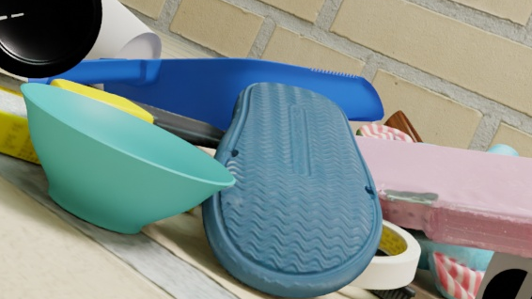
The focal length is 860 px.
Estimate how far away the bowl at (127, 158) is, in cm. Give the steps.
Edge pixels: (20, 88), (234, 181)
Physical size ≈ 12.2 cm
Size in pixels = √((234 − 20)² + (181 − 88)²) = 233 px
Distance from the camera = focal length × physical size ÷ size in pixels = 860 × 12.2 ÷ 233 = 45.0 cm
